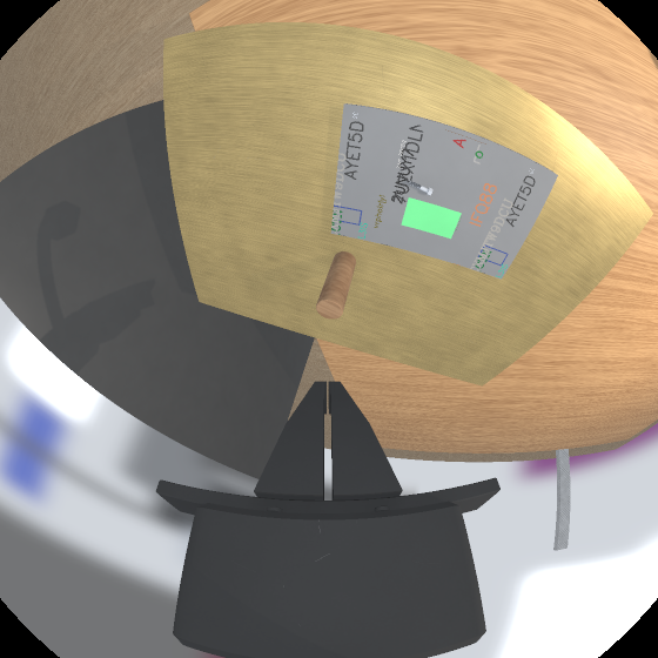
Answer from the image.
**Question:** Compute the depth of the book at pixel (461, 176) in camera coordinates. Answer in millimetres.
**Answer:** About 176 mm.

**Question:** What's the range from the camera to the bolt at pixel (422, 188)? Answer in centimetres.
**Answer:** I'd say 19.1 cm.

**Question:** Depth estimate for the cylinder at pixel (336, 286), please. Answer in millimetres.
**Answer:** The depth is 245 mm.

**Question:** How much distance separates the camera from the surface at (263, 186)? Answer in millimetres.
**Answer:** About 236 mm.

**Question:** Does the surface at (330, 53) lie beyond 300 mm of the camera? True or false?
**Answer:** false

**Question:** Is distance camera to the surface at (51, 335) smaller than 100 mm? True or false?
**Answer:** false

